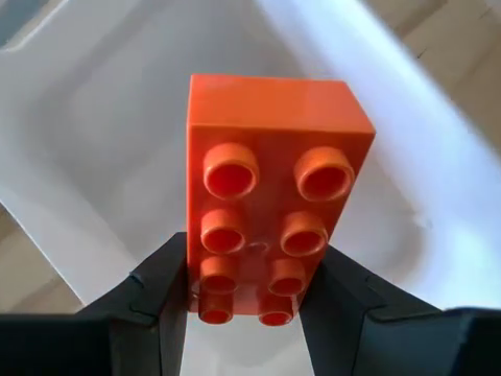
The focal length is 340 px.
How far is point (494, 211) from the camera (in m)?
0.106
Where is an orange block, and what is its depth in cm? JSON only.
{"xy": [282, 134], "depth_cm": 5.9}
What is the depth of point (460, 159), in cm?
10.2
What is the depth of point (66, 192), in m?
0.183
